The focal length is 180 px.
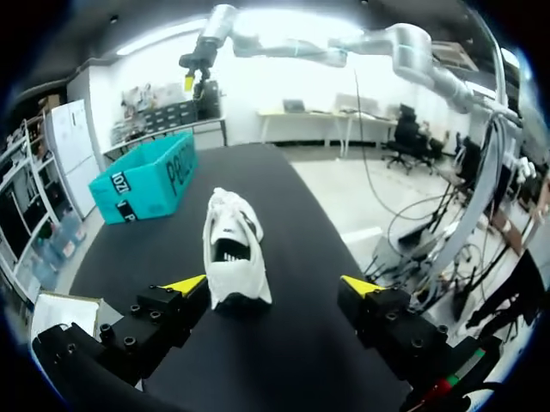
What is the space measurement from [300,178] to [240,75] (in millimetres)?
2775

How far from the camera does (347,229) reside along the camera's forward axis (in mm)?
1494

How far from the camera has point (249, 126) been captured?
112.73 inches

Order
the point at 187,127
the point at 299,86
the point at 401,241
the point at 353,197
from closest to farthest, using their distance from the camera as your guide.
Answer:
1. the point at 401,241
2. the point at 353,197
3. the point at 187,127
4. the point at 299,86

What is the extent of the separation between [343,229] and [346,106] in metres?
2.709

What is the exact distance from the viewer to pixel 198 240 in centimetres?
37.0

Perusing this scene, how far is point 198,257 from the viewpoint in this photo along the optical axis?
333 millimetres

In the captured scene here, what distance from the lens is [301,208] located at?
464 mm

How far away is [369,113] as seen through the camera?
9.909 feet

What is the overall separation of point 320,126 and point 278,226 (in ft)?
10.708

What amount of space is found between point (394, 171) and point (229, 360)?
327.5 cm

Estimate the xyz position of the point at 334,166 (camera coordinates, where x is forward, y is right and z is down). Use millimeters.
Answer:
(2600, 904, -678)

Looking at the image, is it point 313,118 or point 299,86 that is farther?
point 313,118

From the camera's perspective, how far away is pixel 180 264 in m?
0.314

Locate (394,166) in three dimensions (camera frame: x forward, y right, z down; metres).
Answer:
(2.701, 2.163, -0.791)

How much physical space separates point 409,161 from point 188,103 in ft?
13.202

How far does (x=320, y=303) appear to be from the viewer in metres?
0.254

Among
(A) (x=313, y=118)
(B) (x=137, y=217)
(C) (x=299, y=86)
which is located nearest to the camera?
(B) (x=137, y=217)

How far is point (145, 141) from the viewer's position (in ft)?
8.109

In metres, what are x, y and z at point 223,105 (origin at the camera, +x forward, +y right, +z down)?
(2.554, -0.848, -1.747)

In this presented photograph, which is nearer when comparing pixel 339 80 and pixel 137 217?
pixel 137 217

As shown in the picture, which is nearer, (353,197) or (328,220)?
(328,220)

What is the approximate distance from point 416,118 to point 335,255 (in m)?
4.056
